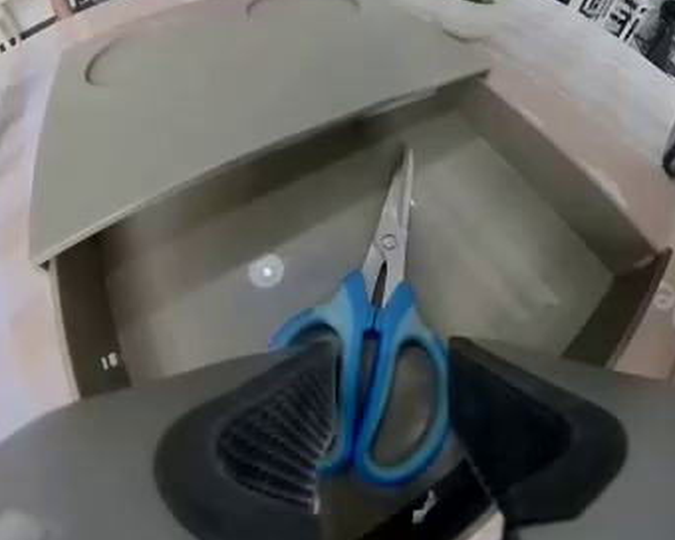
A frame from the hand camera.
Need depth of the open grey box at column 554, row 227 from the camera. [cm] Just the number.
14.2
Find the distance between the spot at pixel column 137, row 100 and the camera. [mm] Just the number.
120
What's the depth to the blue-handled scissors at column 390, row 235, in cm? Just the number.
13.7
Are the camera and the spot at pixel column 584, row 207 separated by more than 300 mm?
nope
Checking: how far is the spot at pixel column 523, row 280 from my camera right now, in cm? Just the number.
13.4
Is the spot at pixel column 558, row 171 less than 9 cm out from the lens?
nope
